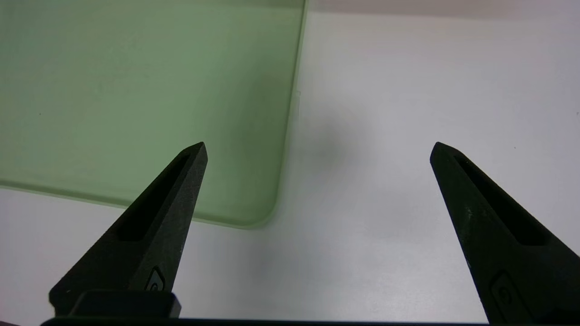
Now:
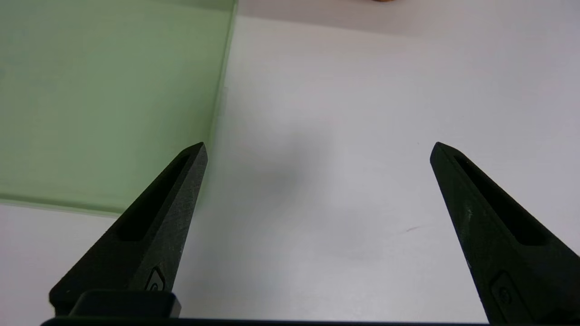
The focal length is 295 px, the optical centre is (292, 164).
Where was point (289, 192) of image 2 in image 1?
[365, 200]
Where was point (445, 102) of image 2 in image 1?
[553, 97]
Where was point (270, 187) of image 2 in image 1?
[345, 195]
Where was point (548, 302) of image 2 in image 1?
on the gripper
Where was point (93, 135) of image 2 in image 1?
[177, 142]
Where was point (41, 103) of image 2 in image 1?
[133, 113]
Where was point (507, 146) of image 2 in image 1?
out of view
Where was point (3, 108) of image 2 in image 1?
[104, 119]
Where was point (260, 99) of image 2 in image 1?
[334, 102]
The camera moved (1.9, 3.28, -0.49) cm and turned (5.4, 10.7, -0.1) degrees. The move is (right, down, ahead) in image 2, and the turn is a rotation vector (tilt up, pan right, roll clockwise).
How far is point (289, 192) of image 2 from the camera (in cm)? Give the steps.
Match in image 1: (365, 200)
Lens distortion: small
Corrected for the turn = (365, 200) rotated by (-5.4, -10.7, 0.1) degrees = (309, 227)
Shift in y = 227 - 192 = 35 px
Pixels from centre = 227 - 164 = 63 px
Depth = (focal length · move down - pixels from centre · move ahead) / shift = (295 · 3.28 - 63 · (-0.49)) / 35 = (967.6 - (-30.87)) / 35 = 998.47 / 35 = 28.5 cm
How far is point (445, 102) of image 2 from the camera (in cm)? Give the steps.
Match in image 1: (553, 97)
Lens distortion: small
Corrected for the turn = (553, 97) rotated by (-5.4, -10.7, 0.1) degrees = (465, 133)
Shift in y = 133 - 102 = 31 px
Pixels from centre = 133 - 164 = -31 px
Depth = (focal length · move down - pixels from centre · move ahead) / shift = (295 · 3.28 - (-31) · (-0.49)) / 31 = (967.6 - 15.19) / 31 = 952.41 / 31 = 30.7 cm
